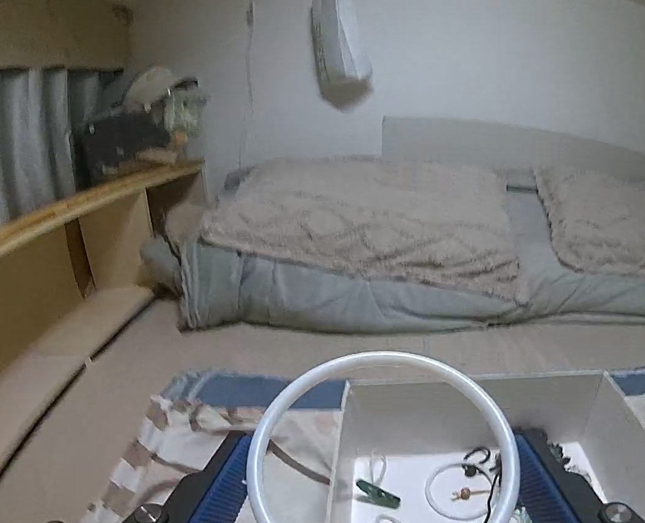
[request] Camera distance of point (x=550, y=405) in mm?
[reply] 358 mm from the camera.
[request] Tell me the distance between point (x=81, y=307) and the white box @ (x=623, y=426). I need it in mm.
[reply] That's roughly 1128 mm.
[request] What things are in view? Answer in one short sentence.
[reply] There is a bed with a fuzzy blanket, a wooden shelf, a grey curtain, a white ring, a plaid cloth and an open box with small items in it.
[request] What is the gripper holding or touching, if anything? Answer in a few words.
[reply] A white ring
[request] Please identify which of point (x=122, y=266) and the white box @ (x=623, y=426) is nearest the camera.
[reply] Pretty sure it's the white box @ (x=623, y=426).
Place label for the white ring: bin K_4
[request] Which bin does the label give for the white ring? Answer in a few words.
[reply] Bin K_4
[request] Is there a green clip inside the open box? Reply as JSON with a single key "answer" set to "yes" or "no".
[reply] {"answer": "yes"}
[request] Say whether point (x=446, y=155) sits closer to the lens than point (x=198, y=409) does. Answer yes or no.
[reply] no
